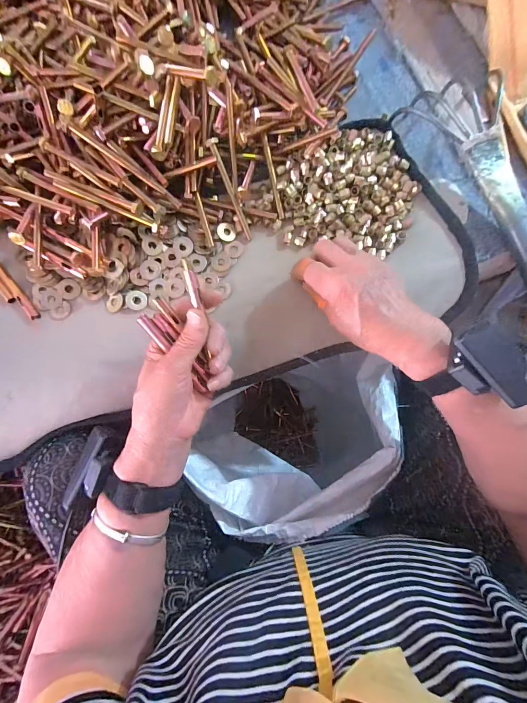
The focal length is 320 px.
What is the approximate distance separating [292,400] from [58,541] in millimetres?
522

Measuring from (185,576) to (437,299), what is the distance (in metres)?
0.399

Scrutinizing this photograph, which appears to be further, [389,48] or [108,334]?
[389,48]

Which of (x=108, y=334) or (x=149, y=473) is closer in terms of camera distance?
(x=149, y=473)

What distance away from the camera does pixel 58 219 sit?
31.9cm

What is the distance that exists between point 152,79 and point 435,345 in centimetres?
36.5

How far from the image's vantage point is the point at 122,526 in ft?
0.894

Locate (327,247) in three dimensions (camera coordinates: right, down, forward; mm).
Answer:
(60, -98, 304)

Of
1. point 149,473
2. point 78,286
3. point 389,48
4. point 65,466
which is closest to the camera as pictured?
point 149,473

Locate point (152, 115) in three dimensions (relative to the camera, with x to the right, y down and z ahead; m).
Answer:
(-0.110, -0.233, 0.319)

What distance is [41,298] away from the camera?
34.6 centimetres

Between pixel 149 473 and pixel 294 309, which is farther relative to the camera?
pixel 294 309

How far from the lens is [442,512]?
1.157 ft

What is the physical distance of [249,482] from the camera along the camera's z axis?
1.280 ft

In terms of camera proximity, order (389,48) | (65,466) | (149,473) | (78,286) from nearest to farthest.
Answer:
1. (149,473)
2. (65,466)
3. (78,286)
4. (389,48)

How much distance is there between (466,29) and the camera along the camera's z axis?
405 millimetres

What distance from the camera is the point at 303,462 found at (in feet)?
2.445

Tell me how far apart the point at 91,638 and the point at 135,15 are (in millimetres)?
622

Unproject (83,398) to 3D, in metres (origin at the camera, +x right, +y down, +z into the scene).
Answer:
(-0.186, 0.049, 0.334)

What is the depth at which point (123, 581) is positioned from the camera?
0.279 m

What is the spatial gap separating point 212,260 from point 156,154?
4.40 inches

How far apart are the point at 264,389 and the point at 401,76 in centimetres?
58.6

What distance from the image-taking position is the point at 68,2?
396 millimetres
